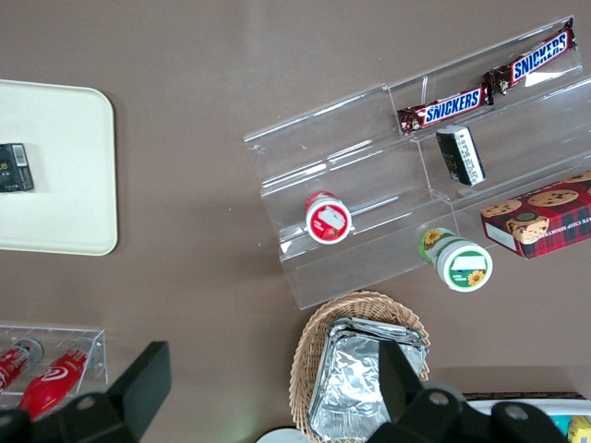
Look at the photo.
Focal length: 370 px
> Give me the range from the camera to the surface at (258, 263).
About 61.4 centimeters from the camera.
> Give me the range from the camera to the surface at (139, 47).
About 53.2 centimeters from the camera.
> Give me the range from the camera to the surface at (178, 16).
About 52.1 centimeters from the camera.
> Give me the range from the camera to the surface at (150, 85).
About 54.5 centimeters from the camera.
